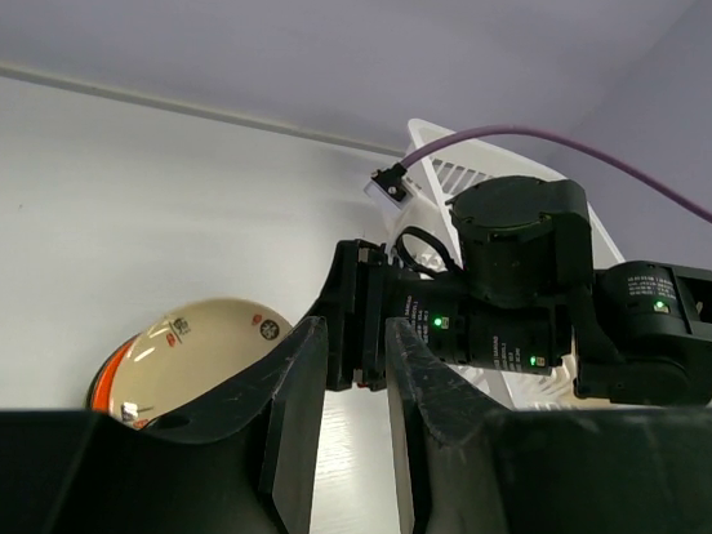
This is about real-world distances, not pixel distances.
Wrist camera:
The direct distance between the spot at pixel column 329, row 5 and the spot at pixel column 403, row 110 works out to 22 cm.
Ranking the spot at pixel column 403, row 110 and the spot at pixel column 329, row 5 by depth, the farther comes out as the spot at pixel column 403, row 110.
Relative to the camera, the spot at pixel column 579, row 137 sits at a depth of 98 cm.
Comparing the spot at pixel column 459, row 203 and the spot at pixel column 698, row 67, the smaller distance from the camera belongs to the spot at pixel column 459, row 203.
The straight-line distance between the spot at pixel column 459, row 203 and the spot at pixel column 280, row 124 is 57 cm.
